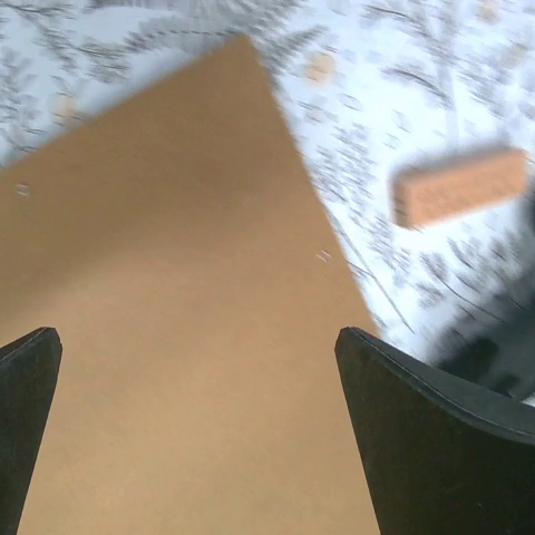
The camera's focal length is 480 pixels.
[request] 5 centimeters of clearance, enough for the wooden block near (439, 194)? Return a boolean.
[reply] True
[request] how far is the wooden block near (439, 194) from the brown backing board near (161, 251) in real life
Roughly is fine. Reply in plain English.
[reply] The 3D distance between the brown backing board near (161, 251) and the wooden block near (439, 194) comes to 15 centimeters.
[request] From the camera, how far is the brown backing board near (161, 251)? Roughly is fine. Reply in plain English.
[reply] The distance from the camera to the brown backing board near (161, 251) is 23 centimeters.
